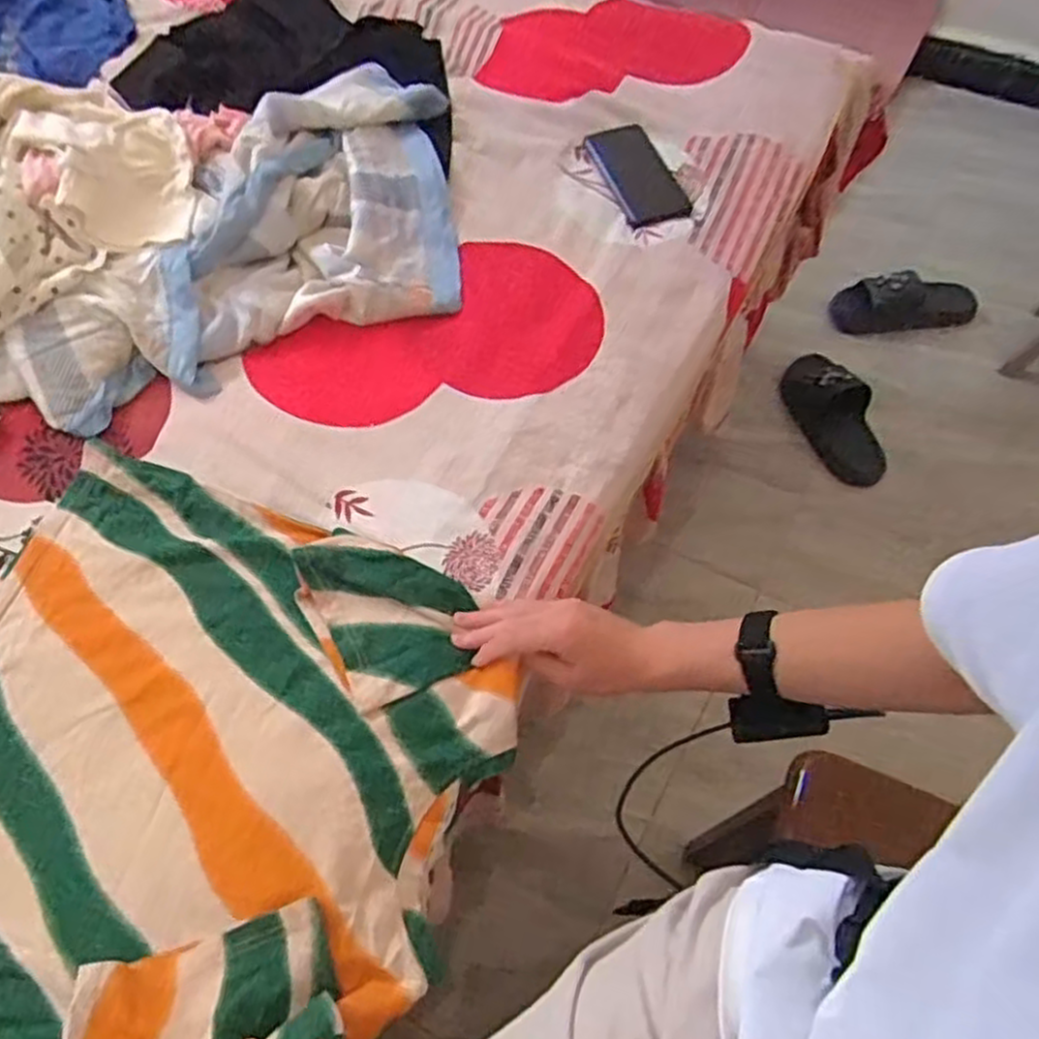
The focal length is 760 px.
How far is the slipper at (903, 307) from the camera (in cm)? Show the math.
Edges: (828, 310), (976, 296)
True size across the line of sight ~ 29.1 cm
Size in pixels = sqrt((976 - 828)**2 + (310 - 296)**2) = 149 px
Depth = focal length * true size / size in pixels = 760 * 29.1 / 149 = 148.4 cm
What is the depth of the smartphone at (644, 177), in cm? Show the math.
Edges: (606, 129), (666, 222)
True size across the line of sight ~ 13.6 cm
Size in pixels = sqrt((666 - 606)**2 + (222 - 129)**2) = 111 px
Depth = focal length * true size / size in pixels = 760 * 13.6 / 111 = 93.1 cm
